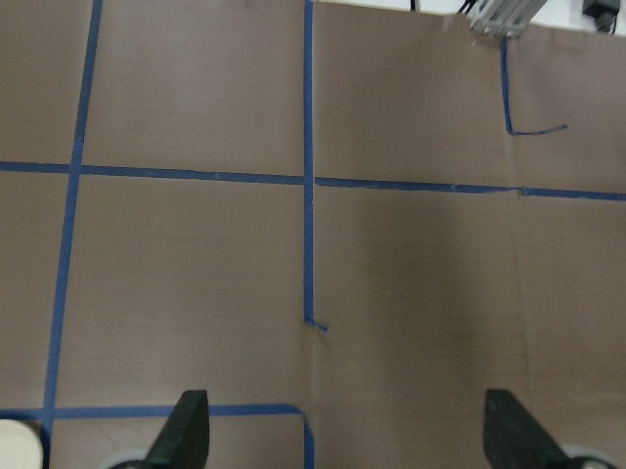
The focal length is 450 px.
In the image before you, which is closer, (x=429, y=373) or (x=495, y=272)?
(x=429, y=373)

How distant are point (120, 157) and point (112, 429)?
0.266 metres

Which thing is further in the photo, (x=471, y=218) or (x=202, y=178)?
(x=471, y=218)

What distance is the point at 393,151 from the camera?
518mm

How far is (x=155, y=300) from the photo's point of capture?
0.445m

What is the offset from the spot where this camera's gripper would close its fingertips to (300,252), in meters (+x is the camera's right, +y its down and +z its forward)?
(-0.028, -0.040, 0.316)

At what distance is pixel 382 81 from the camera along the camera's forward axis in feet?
1.762

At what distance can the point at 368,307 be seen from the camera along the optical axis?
47.4 centimetres

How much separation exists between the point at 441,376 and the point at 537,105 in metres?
0.354

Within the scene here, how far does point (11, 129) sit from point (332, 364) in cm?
40.5

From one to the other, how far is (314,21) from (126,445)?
0.497 meters

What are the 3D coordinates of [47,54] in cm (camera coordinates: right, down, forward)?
(-28.8, -19.6, 48.5)

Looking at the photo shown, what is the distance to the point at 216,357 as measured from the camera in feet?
1.449

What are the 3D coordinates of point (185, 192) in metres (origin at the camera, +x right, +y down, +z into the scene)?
(-0.136, -0.045, 0.473)

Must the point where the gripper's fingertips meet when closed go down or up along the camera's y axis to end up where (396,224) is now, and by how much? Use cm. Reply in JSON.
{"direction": "up", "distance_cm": 7.1}

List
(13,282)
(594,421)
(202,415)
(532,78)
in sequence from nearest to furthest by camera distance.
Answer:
1. (202,415)
2. (13,282)
3. (594,421)
4. (532,78)

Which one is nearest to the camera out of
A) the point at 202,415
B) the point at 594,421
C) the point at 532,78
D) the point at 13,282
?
the point at 202,415

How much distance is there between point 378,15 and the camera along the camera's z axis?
55.8 centimetres

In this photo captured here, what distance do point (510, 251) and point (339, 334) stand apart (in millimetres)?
217

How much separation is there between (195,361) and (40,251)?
18.4 centimetres

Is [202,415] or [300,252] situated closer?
[202,415]

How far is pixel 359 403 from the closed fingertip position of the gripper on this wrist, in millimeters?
312

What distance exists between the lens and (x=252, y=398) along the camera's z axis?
17.25 inches

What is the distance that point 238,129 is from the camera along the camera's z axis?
0.497m

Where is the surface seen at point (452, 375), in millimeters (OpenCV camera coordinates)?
(142, 145, 471)

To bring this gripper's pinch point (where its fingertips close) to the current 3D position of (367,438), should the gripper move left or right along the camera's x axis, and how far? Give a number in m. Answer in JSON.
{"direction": "right", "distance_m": 0.038}

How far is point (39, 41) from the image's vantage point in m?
0.487
